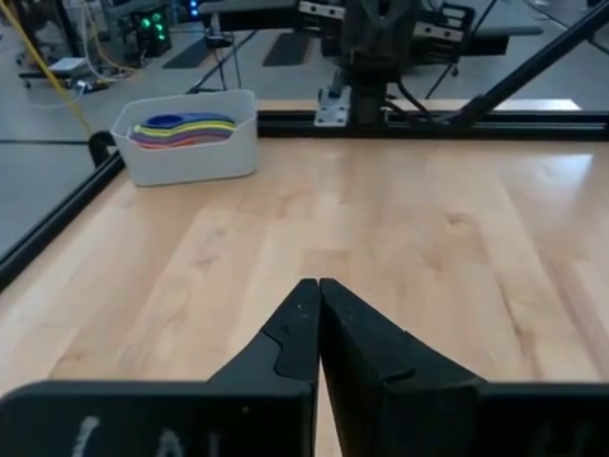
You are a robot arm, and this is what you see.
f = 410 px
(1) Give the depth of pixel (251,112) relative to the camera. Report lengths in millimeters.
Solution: 608
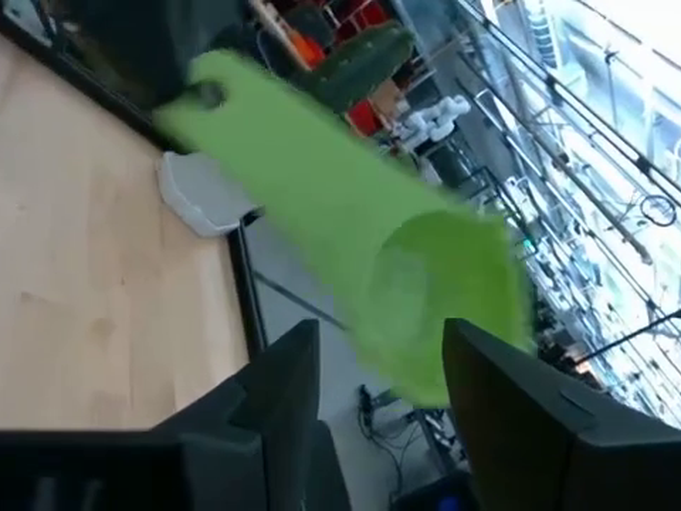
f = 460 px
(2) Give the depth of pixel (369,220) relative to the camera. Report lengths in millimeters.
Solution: 132
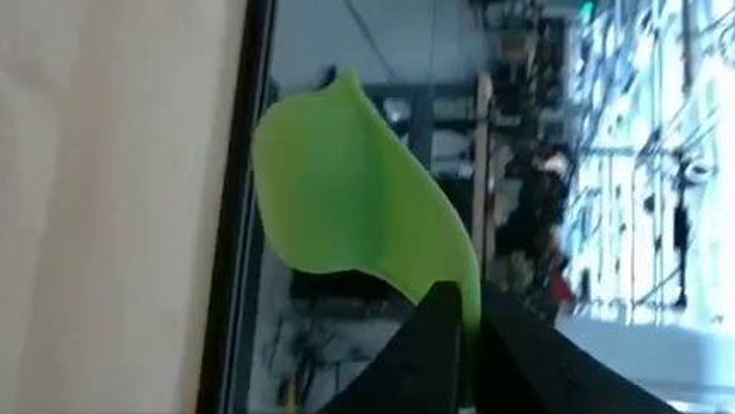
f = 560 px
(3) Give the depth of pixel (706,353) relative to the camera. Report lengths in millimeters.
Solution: 3219
